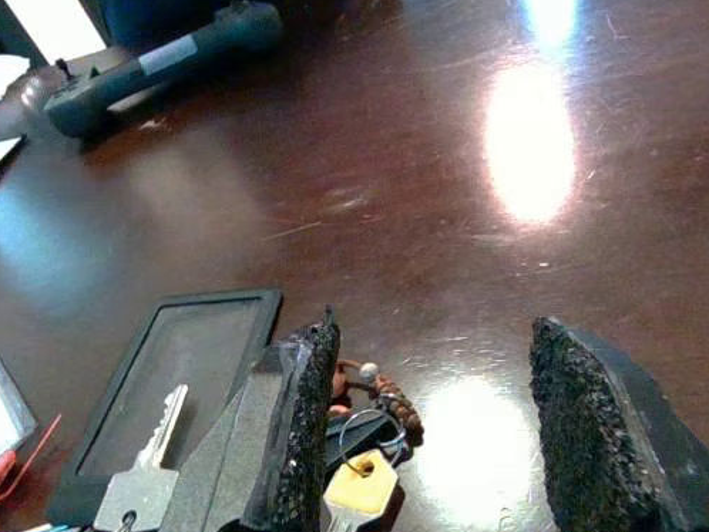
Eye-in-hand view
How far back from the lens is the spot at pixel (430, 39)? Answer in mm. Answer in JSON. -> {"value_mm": 413}
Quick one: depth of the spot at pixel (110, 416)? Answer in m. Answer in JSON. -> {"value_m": 0.222}
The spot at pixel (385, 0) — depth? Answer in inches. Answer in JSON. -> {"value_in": 20.3}
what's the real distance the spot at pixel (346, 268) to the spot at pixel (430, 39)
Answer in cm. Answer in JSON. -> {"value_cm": 24.3}
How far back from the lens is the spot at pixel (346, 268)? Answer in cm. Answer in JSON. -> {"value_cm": 24.4}
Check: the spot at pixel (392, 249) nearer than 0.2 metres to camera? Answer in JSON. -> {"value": false}
